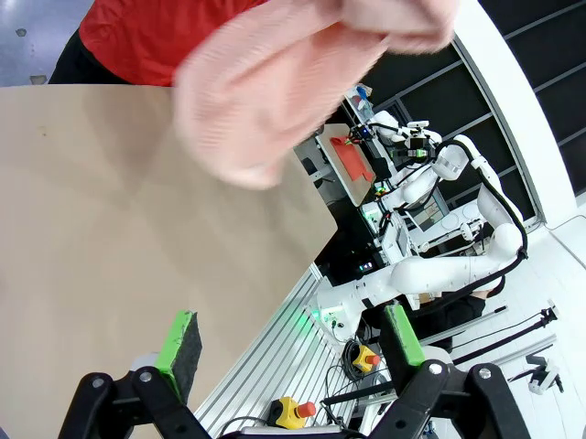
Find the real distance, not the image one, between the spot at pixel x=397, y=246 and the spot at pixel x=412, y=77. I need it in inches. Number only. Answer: 121.9
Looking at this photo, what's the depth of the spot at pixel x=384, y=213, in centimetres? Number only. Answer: 215.7
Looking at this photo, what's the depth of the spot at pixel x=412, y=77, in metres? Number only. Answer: 4.279
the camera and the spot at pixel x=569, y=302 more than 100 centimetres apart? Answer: Yes.
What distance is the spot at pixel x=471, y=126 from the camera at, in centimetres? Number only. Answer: 417.9
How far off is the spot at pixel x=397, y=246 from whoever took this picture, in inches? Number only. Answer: 95.7
